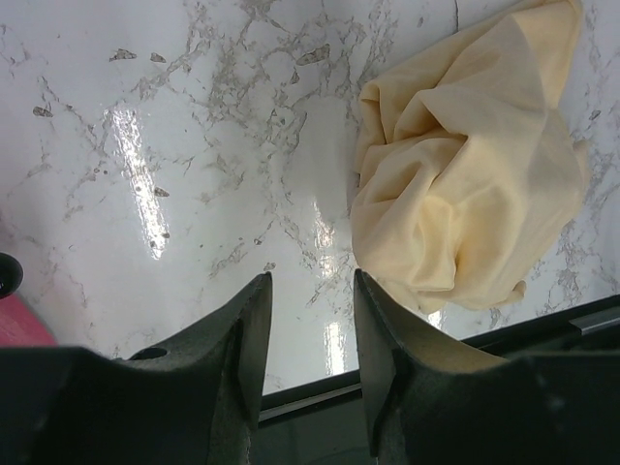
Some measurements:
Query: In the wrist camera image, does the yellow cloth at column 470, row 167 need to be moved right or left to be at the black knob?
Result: left
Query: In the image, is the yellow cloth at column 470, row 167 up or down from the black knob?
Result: up
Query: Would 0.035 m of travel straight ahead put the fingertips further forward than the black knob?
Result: no
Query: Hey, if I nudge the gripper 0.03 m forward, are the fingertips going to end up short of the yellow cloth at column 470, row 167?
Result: yes
